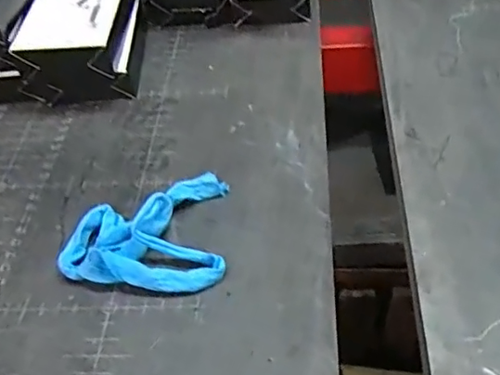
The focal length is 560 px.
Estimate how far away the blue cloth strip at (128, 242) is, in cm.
33.2
